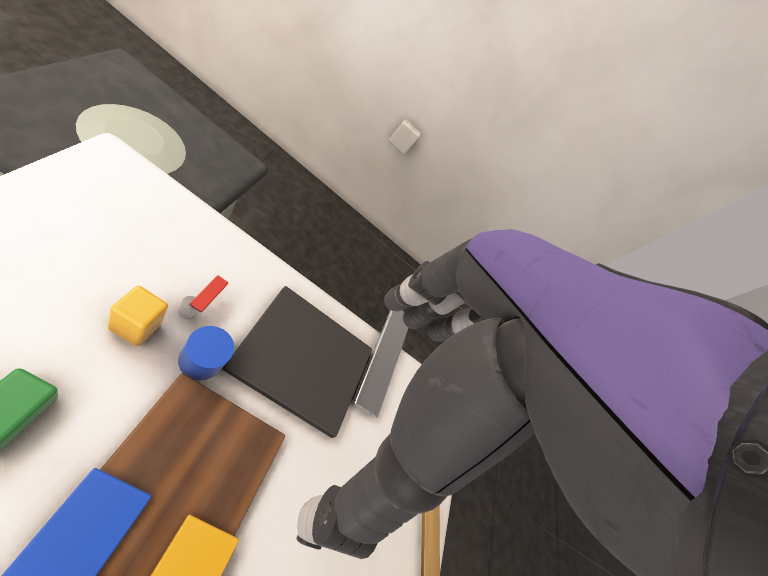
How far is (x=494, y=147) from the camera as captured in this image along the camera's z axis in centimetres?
155.3

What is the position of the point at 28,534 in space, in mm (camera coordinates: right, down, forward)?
(-305, 212, 304)

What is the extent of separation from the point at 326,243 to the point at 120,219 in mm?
1276

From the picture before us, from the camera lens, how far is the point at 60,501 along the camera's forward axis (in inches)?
12.75

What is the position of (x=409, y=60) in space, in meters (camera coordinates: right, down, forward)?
(0.103, -0.918, 1.430)

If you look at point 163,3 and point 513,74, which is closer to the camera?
point 513,74

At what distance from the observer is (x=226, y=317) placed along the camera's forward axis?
49.3cm

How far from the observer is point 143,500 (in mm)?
343

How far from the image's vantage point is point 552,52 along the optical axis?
1279mm

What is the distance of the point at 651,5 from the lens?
1.129 m

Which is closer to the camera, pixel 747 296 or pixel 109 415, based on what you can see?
pixel 109 415

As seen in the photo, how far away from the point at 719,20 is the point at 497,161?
2.531ft

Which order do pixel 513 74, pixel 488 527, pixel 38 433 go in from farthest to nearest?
pixel 488 527 → pixel 513 74 → pixel 38 433

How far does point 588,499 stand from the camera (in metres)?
0.057

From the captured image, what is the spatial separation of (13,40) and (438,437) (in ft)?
6.703

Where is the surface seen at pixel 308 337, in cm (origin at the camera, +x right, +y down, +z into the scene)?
(-11.5, 7.5, 53.9)

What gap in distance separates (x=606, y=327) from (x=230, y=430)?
452 mm

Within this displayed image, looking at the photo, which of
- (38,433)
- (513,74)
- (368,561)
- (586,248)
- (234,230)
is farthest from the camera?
(586,248)

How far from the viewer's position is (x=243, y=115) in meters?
1.812

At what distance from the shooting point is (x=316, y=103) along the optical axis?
5.442ft

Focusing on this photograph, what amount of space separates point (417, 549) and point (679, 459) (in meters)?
0.572

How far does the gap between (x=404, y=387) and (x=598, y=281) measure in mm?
576

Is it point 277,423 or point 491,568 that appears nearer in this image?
point 277,423
